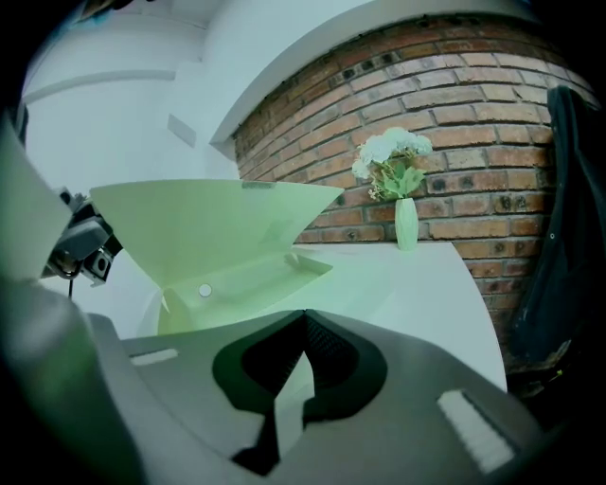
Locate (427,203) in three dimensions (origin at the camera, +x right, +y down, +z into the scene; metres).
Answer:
(0.324, -0.098, 0.301)

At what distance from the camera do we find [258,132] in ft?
1.937

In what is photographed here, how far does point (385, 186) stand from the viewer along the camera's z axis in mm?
271

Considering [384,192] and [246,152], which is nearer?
[384,192]

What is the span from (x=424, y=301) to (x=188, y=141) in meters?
1.220

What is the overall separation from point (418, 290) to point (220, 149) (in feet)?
3.454

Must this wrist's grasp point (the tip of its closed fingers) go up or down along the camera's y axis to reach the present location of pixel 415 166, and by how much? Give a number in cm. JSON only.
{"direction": "up", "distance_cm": 24.1}

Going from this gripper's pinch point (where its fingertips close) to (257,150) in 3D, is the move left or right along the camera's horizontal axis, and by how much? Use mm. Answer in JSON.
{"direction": "left", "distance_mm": 228}

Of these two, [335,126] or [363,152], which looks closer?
[363,152]

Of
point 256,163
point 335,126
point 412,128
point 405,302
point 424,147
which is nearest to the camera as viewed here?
point 405,302

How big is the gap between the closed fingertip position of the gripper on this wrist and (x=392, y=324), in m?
0.128

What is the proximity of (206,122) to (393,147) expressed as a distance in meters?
0.952

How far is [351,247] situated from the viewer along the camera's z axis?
1.431 ft

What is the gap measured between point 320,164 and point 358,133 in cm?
16.0

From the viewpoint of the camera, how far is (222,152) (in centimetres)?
70.7

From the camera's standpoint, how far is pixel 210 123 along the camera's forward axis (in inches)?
22.35

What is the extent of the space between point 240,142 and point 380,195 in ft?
2.717

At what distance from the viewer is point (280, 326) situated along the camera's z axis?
0.262 ft

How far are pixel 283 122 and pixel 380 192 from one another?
19.72 inches

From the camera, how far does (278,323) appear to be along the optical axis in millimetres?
83

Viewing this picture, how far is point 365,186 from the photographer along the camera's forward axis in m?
0.392

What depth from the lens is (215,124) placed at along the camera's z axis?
0.544 meters

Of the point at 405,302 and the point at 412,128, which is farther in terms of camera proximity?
the point at 412,128

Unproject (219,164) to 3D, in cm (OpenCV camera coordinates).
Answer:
(-49.4, -44.4, 70.5)

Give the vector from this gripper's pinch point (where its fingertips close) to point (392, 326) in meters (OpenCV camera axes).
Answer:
(0.112, 0.049, 0.033)

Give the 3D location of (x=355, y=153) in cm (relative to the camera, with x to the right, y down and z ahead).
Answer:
(15.5, -26.1, 37.9)

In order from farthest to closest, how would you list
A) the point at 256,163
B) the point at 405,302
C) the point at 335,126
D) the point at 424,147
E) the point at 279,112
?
the point at 256,163
the point at 279,112
the point at 335,126
the point at 424,147
the point at 405,302
